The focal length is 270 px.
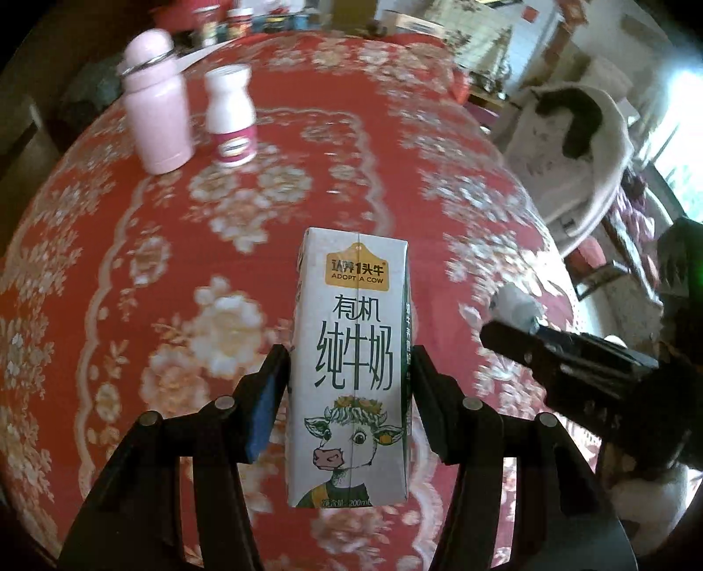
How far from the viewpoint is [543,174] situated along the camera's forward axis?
0.63 metres

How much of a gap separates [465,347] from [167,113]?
354 millimetres

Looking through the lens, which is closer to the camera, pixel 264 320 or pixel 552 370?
pixel 552 370

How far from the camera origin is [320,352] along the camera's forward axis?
0.10 meters

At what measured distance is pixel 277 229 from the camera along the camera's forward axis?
0.738 feet

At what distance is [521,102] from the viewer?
653 millimetres

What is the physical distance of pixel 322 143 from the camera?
0.30 m

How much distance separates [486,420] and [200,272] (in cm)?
21.0

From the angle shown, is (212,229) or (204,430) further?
(212,229)

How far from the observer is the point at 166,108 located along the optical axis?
0.18 metres

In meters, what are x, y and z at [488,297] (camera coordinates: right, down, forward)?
(0.133, 0.009, 0.231)

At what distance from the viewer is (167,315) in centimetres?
17.1

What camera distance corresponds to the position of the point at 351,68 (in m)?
0.47

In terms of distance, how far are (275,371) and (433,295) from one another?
16.2cm

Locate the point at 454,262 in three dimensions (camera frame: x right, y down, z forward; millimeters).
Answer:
(101, -23, 242)

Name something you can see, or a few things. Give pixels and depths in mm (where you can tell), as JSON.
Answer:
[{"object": "white milk carton", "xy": [351, 352], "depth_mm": 98}, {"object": "pink label", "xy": [234, 145], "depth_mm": 231}, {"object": "white chair", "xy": [579, 145]}, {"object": "wrapper", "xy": [514, 308], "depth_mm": 143}, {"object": "red floral tablecloth", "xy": [110, 263]}, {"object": "pink flask", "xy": [155, 110], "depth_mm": 168}]

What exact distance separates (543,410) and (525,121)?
0.97 meters

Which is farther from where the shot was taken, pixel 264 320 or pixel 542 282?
pixel 542 282
